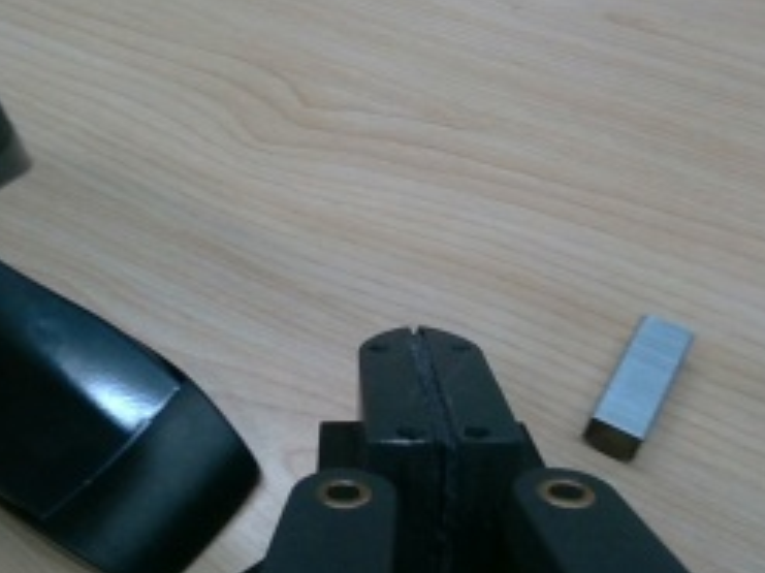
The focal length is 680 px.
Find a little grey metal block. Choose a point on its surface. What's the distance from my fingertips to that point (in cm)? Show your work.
Where the fingertips would meet: at (411, 379), depth ≈ 11.2 cm
Little grey metal block: at (645, 376), depth ≈ 15.8 cm
Forward = object depth − fingertip depth = 15.8 − 11.2 = 4.6 cm
Right of the fingertips ≈ 5.9 cm
Down from the fingertips ≈ 0.2 cm
Total distance = √(forward² + right² + down²) = √(4.6² + 5.9² + 0.2²) = 7.5 cm
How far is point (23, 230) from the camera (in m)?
0.221
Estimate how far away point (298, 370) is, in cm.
17.9
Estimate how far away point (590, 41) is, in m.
0.260
